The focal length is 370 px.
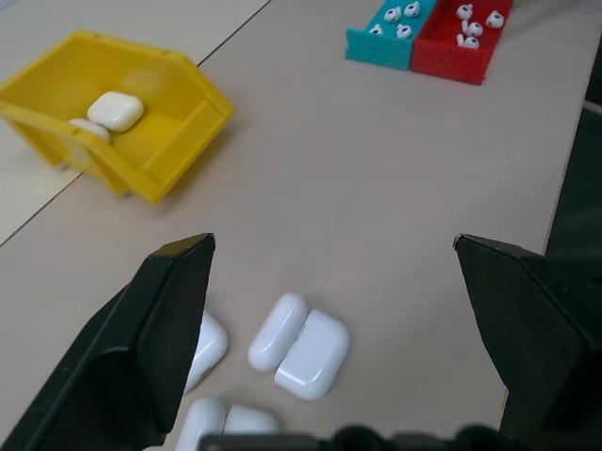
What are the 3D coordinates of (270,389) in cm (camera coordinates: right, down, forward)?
(-1.6, 8.6, 19.4)

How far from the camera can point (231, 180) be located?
0.911 ft

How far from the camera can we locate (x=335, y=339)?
199 millimetres

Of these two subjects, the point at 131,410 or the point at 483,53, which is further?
the point at 483,53

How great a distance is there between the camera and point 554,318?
2.50 inches

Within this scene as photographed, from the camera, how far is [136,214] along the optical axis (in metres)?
0.269

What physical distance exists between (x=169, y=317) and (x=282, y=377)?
0.444 feet

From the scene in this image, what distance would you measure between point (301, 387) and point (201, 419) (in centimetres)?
5.0

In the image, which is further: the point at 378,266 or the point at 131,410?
the point at 378,266

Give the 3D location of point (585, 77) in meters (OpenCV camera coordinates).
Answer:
(0.234, -0.123, 0.299)

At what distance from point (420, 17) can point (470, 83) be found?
0.097m

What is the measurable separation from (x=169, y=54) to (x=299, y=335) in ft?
0.741

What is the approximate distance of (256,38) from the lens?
15.17 inches

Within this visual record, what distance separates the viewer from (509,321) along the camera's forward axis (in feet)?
0.254

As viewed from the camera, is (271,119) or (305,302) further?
(271,119)

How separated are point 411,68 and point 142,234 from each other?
0.264 metres

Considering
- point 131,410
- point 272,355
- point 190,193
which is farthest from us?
point 190,193

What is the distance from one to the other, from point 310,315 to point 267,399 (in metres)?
0.049

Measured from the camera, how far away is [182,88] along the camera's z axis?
0.289 meters

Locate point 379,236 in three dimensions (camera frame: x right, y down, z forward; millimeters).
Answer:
(51, 6, 240)

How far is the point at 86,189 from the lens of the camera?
0.946 feet

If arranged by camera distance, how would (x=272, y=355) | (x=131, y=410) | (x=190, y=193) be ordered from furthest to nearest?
(x=190, y=193)
(x=272, y=355)
(x=131, y=410)

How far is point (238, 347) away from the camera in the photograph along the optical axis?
207 millimetres
